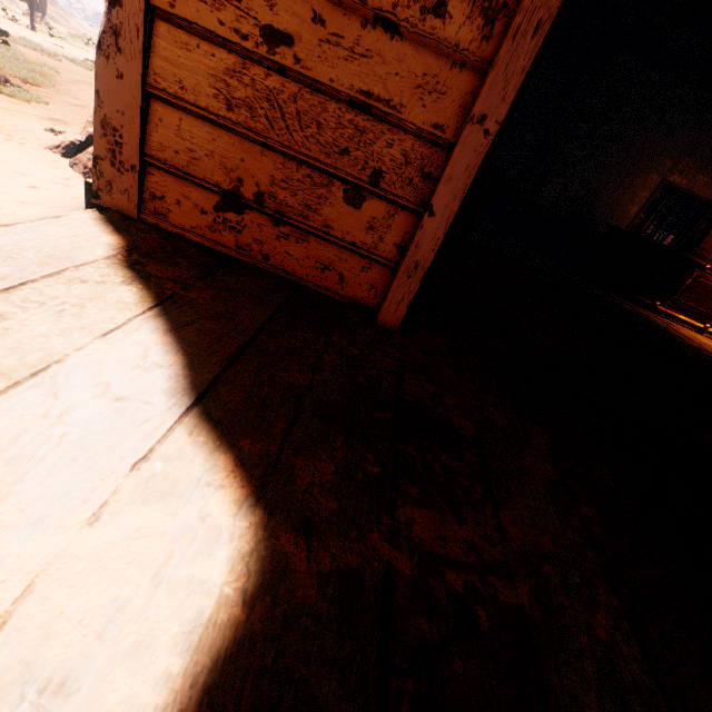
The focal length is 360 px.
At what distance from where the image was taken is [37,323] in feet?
2.47

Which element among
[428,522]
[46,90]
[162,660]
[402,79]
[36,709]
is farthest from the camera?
[46,90]

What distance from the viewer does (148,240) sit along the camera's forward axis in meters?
1.27

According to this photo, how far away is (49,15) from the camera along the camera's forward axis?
3072 cm

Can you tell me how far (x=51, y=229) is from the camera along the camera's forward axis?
1090mm

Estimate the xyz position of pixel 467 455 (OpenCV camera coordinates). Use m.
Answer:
(0.29, 0.25, 0.91)

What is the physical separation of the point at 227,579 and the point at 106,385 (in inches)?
17.2

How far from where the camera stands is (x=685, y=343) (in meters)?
4.16

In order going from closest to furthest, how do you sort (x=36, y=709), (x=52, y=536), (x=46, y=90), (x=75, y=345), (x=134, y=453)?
(x=36, y=709), (x=52, y=536), (x=134, y=453), (x=75, y=345), (x=46, y=90)

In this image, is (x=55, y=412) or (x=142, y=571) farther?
(x=55, y=412)

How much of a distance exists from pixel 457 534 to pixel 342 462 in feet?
0.87

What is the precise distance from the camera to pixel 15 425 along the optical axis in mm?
556

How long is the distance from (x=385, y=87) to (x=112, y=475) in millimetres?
1250

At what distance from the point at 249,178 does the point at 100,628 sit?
4.25 ft

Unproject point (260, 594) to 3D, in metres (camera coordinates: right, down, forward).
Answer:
(-0.13, 0.33, 0.49)

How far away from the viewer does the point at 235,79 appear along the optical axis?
1152 millimetres

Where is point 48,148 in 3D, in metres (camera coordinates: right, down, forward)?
(-3.99, -2.69, 4.62)

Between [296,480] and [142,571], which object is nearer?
[142,571]

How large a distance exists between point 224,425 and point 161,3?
51.2 inches

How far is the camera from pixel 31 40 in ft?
41.3

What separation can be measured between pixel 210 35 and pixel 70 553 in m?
1.40

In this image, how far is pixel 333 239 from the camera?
52.7 inches

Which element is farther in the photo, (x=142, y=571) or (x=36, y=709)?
(x=142, y=571)
